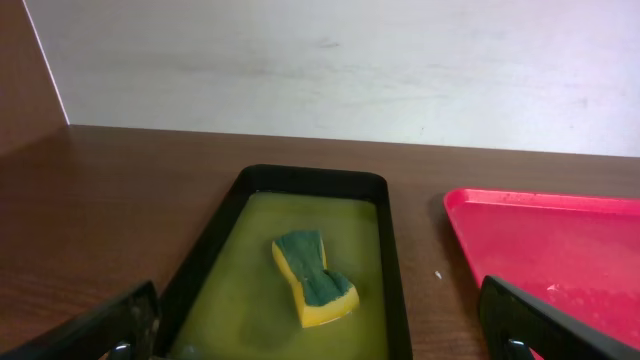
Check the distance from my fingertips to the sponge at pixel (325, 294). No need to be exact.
It's 19 centimeters.
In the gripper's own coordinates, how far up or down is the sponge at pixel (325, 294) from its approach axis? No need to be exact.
You'd move 13 centimeters down.
